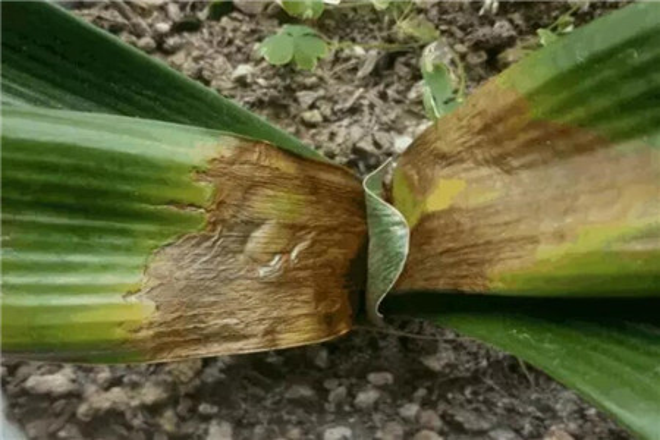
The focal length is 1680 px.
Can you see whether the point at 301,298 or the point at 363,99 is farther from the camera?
point at 363,99
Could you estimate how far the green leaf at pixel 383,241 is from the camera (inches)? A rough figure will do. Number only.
16
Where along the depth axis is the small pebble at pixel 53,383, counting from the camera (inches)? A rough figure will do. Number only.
17
